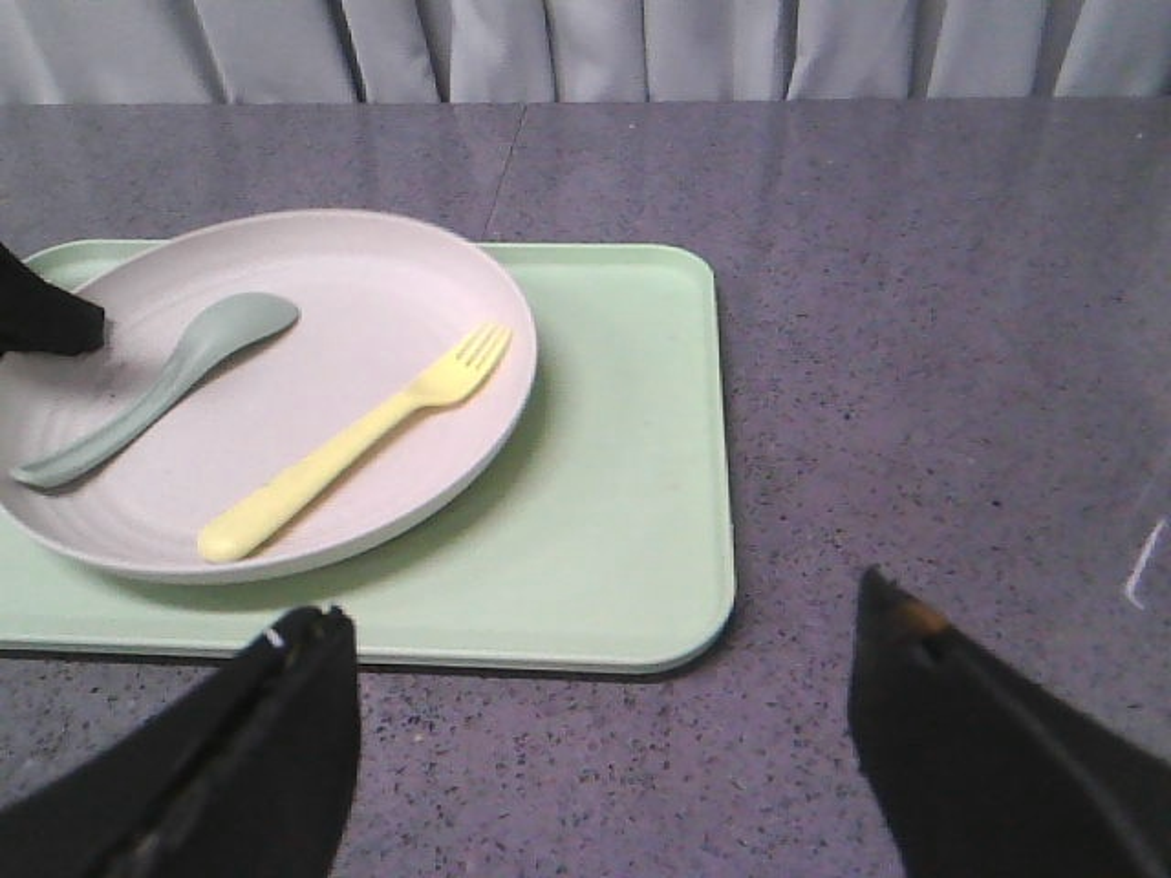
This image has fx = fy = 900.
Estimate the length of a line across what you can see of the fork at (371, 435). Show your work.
Actual span: about 16.1 cm
Edges: (205, 557), (510, 335)
Apparent span = sqrt((510 - 205)^2 + (557 - 335)^2) = 377 px
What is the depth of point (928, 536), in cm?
34.1
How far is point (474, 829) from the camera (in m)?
0.263
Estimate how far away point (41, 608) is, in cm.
32.9
